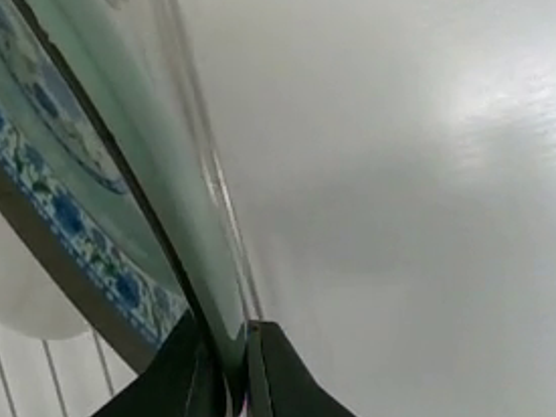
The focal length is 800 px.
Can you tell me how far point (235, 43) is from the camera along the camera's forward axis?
1.281 ft

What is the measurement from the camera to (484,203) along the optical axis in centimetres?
36.4

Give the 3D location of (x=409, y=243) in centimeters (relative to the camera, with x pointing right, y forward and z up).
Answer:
(6.1, 37.4, -1.7)

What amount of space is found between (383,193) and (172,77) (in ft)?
0.395

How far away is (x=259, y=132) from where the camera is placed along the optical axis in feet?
1.278

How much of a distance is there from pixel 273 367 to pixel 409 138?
27.1cm

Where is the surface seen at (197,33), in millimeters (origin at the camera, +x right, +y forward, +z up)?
(-41, 396, 87)

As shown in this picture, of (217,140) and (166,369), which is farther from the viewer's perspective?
(217,140)

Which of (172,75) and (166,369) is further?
(172,75)

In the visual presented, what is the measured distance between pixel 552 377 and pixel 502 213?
77mm

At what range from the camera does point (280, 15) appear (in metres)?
0.384

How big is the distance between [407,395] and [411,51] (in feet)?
0.527

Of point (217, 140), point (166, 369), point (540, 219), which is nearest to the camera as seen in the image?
point (166, 369)

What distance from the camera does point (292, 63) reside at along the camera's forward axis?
15.10 inches

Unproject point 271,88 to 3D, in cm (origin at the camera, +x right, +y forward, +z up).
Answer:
(-0.3, 38.7, 5.8)

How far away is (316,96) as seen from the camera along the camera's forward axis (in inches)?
15.02

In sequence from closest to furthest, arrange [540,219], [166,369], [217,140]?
[166,369]
[540,219]
[217,140]

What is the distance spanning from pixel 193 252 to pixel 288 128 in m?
0.273

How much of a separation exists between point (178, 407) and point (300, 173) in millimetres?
292

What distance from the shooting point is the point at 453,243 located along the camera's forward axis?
0.369 metres

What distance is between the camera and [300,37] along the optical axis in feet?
1.253

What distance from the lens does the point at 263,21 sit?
386 millimetres
